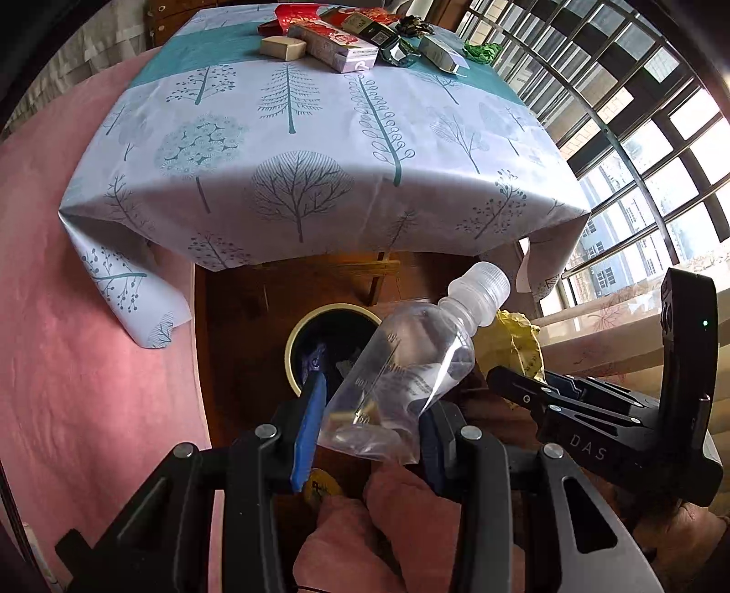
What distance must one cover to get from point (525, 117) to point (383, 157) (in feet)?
1.13

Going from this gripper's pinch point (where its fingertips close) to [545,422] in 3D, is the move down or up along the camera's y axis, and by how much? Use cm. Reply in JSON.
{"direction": "down", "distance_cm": 2.1}

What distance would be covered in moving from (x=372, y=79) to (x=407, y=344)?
329mm

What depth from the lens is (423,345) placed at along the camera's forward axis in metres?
0.11

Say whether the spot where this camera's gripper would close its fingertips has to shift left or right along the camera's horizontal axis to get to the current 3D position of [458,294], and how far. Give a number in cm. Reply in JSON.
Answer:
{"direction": "right", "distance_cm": 4.5}

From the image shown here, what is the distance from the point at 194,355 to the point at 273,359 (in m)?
0.34

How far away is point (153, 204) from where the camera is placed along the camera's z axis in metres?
0.18

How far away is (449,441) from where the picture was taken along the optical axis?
7.3cm

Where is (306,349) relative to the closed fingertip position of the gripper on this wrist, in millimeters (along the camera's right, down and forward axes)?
(-151, 74, 603)

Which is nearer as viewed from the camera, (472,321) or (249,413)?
(472,321)

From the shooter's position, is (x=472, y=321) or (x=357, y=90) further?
(x=357, y=90)

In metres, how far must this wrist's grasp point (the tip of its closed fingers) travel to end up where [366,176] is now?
0.17

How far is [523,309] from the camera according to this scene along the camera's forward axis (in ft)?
2.45

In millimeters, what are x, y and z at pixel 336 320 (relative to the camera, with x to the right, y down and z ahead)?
(-62, 27, 655)

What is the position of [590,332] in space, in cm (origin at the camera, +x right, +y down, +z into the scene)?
(47.4, 5.0, 44.6)

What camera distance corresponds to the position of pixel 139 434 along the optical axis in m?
0.24

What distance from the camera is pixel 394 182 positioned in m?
0.23

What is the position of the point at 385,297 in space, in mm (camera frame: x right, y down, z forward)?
(70, -37, 909)

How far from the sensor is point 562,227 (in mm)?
354

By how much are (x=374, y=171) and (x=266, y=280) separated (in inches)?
27.12

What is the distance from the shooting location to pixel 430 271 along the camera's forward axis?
3.224 ft

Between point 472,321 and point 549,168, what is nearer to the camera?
point 472,321

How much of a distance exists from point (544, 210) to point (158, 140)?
440 mm

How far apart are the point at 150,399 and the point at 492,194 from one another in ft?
1.55

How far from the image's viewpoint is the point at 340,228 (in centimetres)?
28.4

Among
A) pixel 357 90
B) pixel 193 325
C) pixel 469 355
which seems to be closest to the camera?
pixel 469 355

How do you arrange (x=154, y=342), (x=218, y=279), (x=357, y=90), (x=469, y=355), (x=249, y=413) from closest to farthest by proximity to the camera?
(x=469, y=355) → (x=357, y=90) → (x=154, y=342) → (x=249, y=413) → (x=218, y=279)
